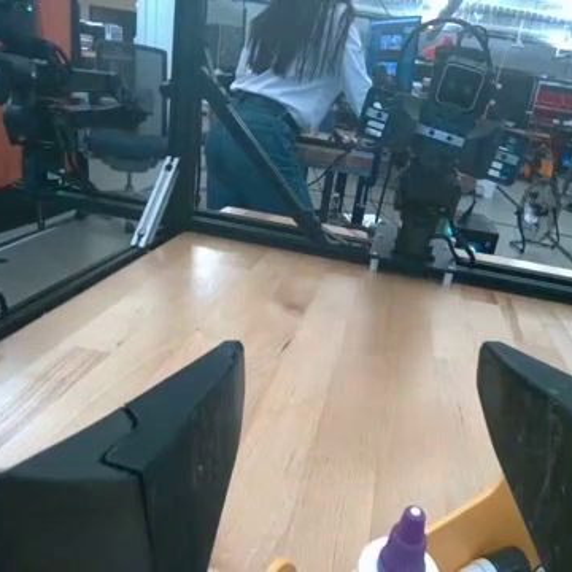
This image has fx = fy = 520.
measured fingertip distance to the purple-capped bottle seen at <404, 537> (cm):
7.4
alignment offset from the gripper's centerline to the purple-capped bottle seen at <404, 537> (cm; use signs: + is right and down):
(1.5, 6.9)
